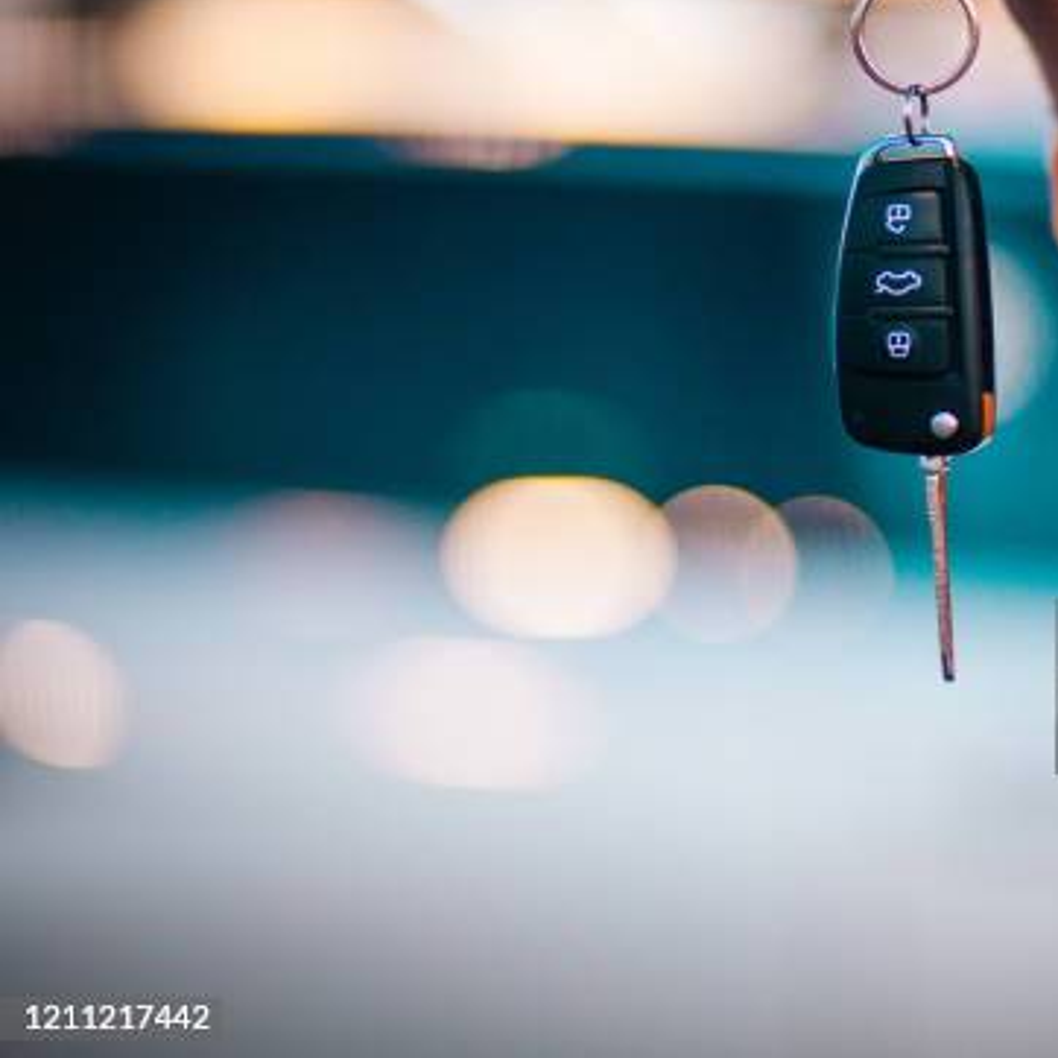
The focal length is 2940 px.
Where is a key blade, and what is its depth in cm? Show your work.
Position in the image: (942, 556)
Endpoints: (936, 457), (948, 679)
Size in pixels = √((948 - 936)² + (679 - 457)²) = 222 px
Physical size ≈ 4.6 cm
Distance from the camera = focal length · physical size / size in pixels = 2940 · 4.6 / 222 = 60.9 cm
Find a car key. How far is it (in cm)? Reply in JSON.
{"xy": [916, 290], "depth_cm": 57.4}
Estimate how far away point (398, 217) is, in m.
0.92
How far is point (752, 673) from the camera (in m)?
0.89
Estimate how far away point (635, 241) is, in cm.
93.9
